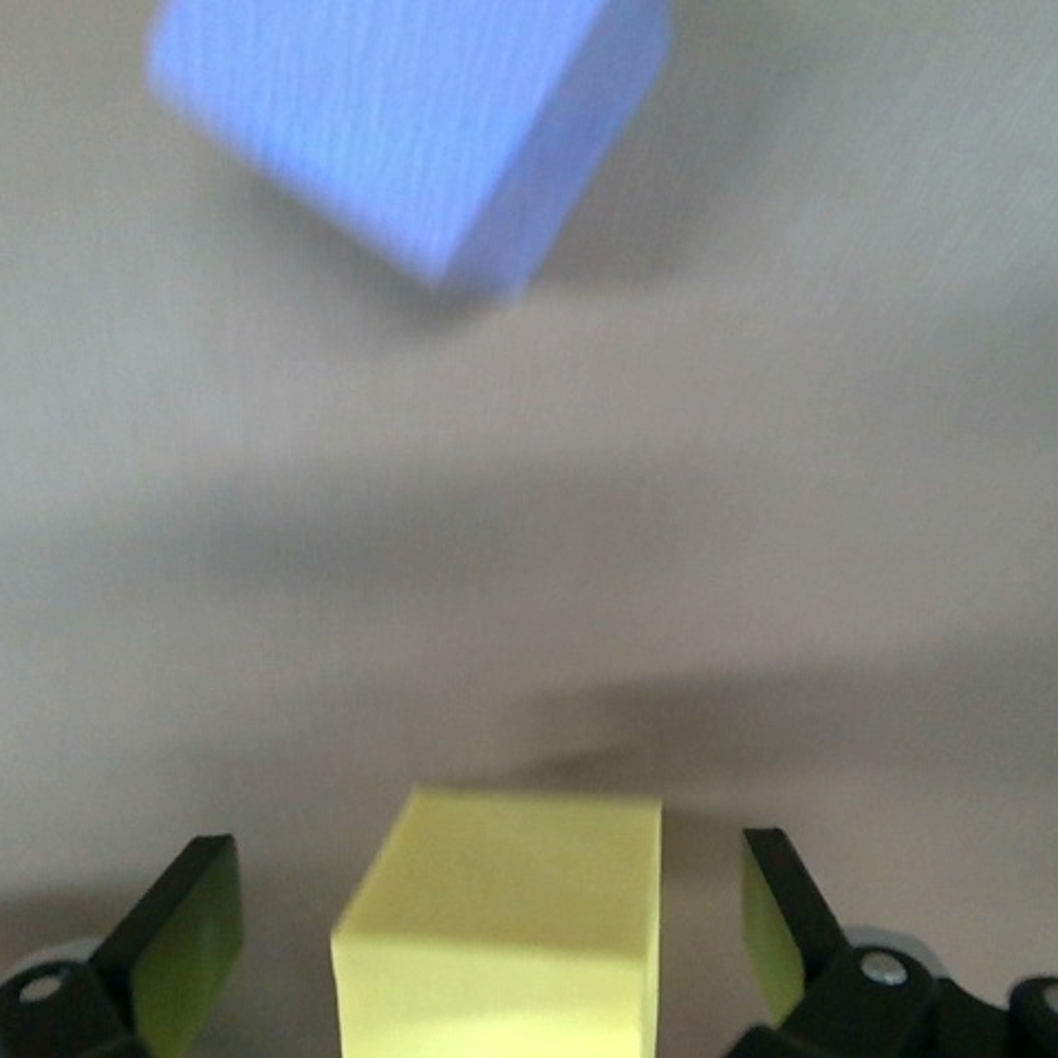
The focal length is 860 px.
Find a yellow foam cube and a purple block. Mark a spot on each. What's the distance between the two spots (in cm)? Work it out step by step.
Yellow foam cube: pixel (497, 931), depth ≈ 14.7 cm
Purple block: pixel (448, 126), depth ≈ 12.9 cm
Gap across the image ≈ 13.1 cm
Depth gap = 14.7 - 12.9 = 1.8 cm
Straight-line distance = √(gap across the image² + depth gap²) = √(13.1² + 1.8²) = 13.2 cm
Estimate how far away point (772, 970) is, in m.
0.13
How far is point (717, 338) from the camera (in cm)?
18.9
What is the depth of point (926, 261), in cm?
17.9
